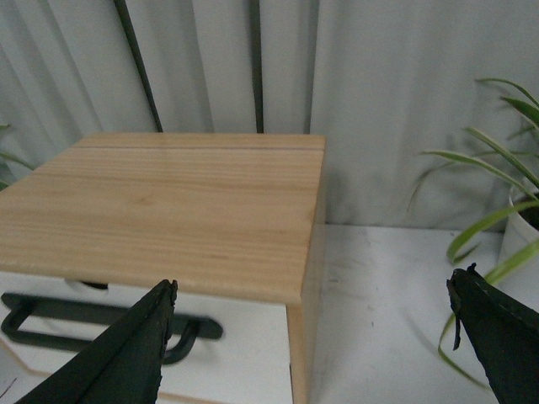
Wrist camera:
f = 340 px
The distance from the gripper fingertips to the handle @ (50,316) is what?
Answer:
That's about 28.5 cm.
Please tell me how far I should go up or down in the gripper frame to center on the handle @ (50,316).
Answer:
It's 15.9 cm down in the gripper's frame.
